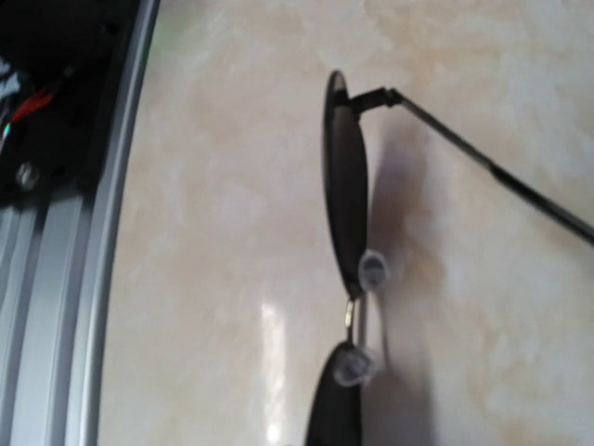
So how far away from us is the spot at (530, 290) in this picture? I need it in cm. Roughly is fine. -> 13 cm
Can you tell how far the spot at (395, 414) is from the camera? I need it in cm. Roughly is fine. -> 13 cm
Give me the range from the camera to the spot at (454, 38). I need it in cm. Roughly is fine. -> 18 cm
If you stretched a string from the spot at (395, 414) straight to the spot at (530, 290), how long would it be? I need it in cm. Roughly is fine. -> 5 cm
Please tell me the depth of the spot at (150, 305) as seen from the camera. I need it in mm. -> 170 mm
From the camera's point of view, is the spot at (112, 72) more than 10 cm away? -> yes
